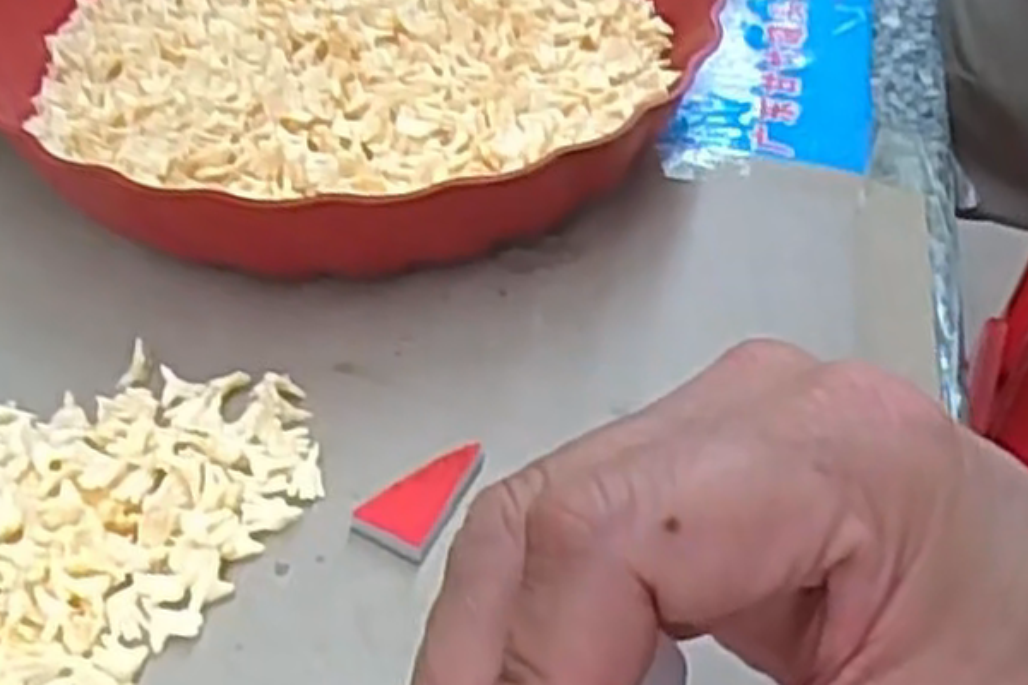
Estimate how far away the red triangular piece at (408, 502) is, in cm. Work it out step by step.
Edge pixels: (476, 442), (403, 558)
Real span ~ 3.3 cm
Apparent span = sqrt((476 - 403)**2 + (558 - 442)**2) = 137 px
Focal length ~ 1280 px
Depth = focal length * real span / apparent span = 1280 * 3.3 / 137 = 30.8 cm
